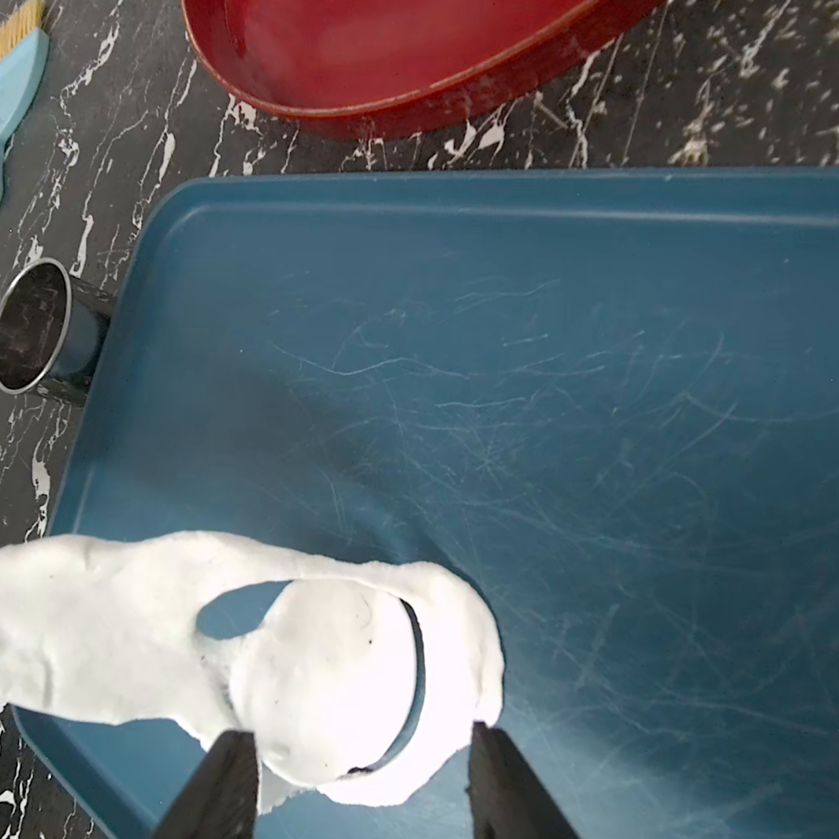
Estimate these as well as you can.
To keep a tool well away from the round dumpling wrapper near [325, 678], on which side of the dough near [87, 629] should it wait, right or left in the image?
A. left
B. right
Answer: A.
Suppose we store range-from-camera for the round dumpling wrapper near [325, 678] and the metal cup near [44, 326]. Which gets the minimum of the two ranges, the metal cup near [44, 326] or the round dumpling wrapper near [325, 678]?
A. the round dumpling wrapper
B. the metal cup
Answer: A.
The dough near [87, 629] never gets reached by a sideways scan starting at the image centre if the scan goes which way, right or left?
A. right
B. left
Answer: A.
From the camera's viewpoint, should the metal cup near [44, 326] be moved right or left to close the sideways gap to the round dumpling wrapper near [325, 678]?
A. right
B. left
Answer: A.
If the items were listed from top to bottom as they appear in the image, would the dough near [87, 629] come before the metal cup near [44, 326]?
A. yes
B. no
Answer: B.
